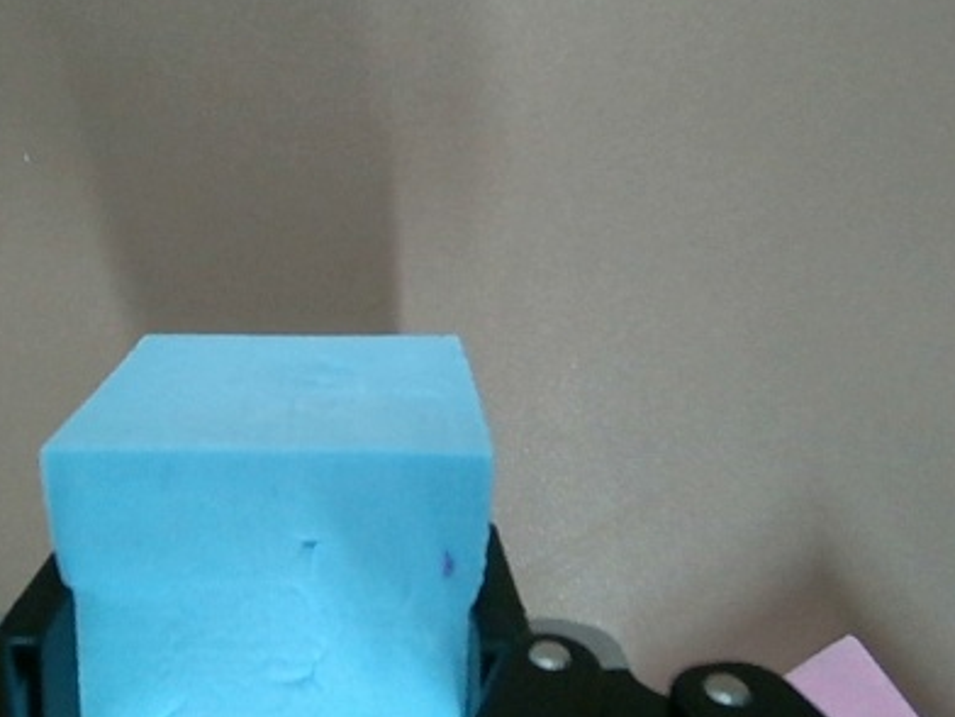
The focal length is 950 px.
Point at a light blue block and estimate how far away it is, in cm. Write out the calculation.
Pixel: (271, 501)
Edges: (64, 577), (481, 577)
Size in the image = 481 − 64 = 417 px
Actual size ≈ 5.8 cm
Distance = focal length × actual size ÷ size in the image = 950 × 5.8 ÷ 417 = 13.2 cm
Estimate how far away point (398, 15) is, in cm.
22.6
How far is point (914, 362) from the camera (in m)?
0.23
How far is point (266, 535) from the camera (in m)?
0.13
